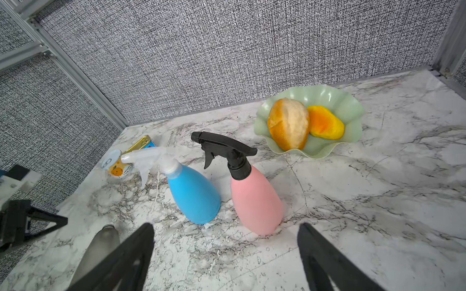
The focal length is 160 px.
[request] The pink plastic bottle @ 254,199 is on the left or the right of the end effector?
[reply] right
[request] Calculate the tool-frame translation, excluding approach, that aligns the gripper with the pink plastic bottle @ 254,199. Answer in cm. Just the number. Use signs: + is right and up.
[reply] (4.0, -9.9)
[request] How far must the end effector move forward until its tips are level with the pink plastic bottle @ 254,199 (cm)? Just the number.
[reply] 12.5
